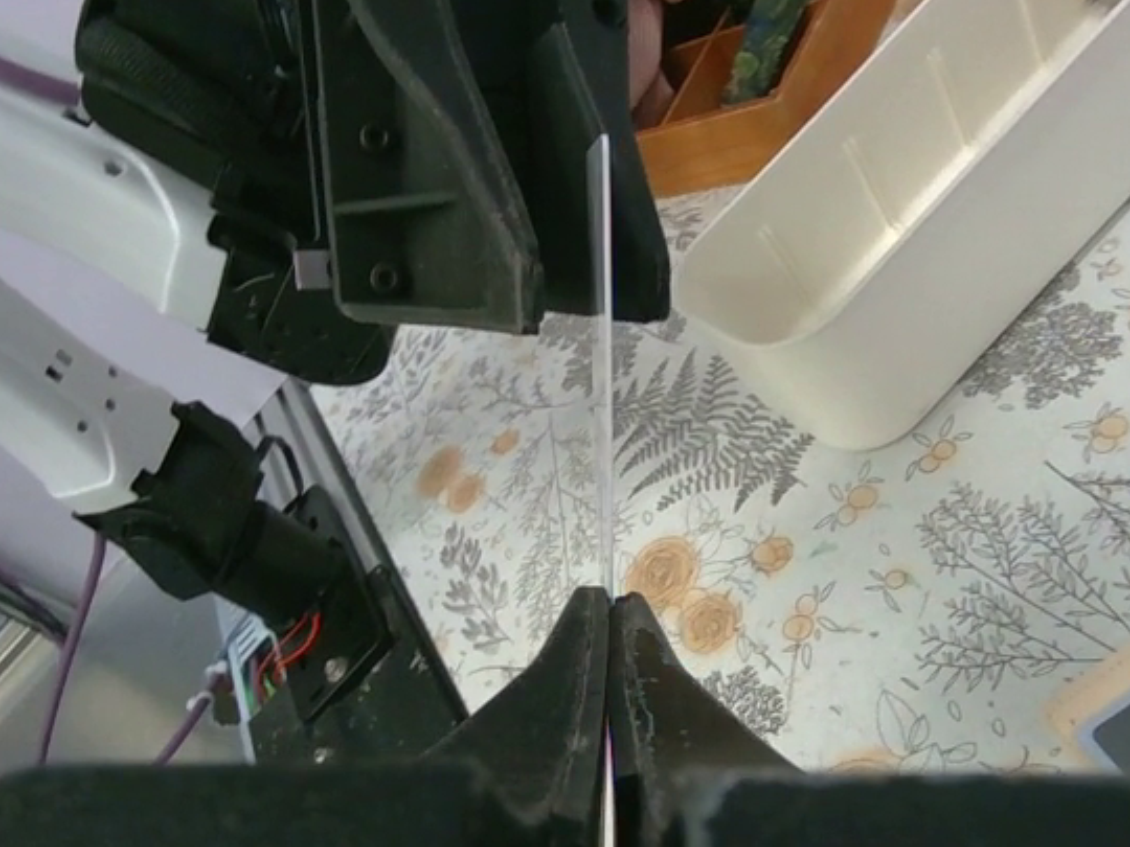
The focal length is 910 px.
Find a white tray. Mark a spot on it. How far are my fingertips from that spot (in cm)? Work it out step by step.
Where the fingertips would meet: pixel (612, 605), depth ≈ 14.9 cm
White tray: pixel (988, 59), depth ≈ 41.7 cm
Ahead = object depth - fingertip depth = 41.7 - 14.9 = 26.8 cm
Right of the fingertips ≈ 17.3 cm
Down from the fingertips ≈ -22.0 cm
Total distance = sqrt(ahead^2 + right^2 + down^2) = sqrt(26.8^2 + 17.3^2 + (-22.0)^2) = 38.7 cm
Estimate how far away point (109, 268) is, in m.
0.319
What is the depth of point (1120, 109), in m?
0.336
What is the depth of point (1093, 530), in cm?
30.7
